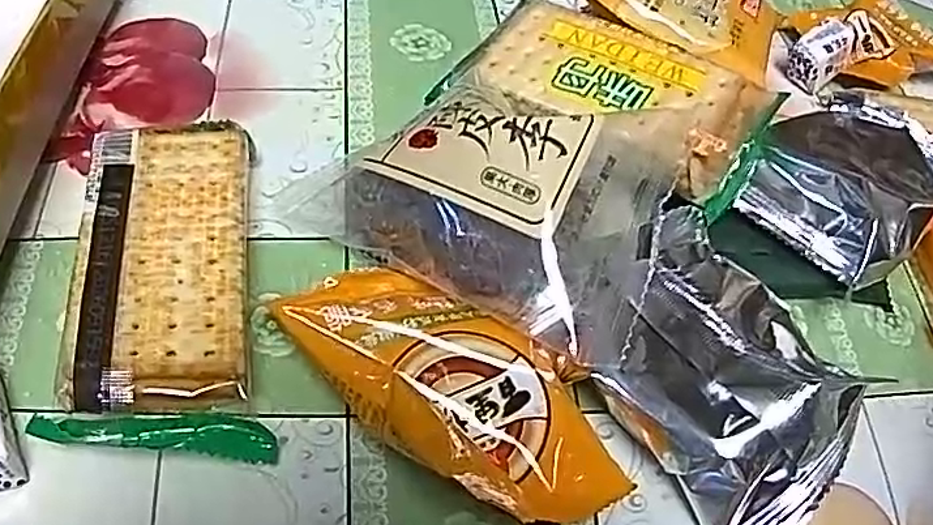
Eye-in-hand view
<question>Left or right: which way does the cracker pack travel to reach the orange bag near 465,397 in this shot? Format: JSON</question>
<answer>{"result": "right"}</answer>
<question>The silver bag near 726,391 is where the orange bag near 465,397 has to end up. Which way does it move, left or right? Format: JSON</question>
<answer>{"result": "right"}</answer>
<question>Going by the image alone, is the orange bag near 465,397 on the right or the left of the green strip? Format: JSON</question>
<answer>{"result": "right"}</answer>
<question>Is the cracker pack over 100 mm across? Format: JSON</question>
<answer>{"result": false}</answer>
<question>For reaching the cracker pack, does the orange bag near 465,397 go up or down in the picture? Format: JSON</question>
<answer>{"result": "up"}</answer>
<question>To place the green strip at the cracker pack, would a person move it down or up in the picture? Format: JSON</question>
<answer>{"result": "up"}</answer>
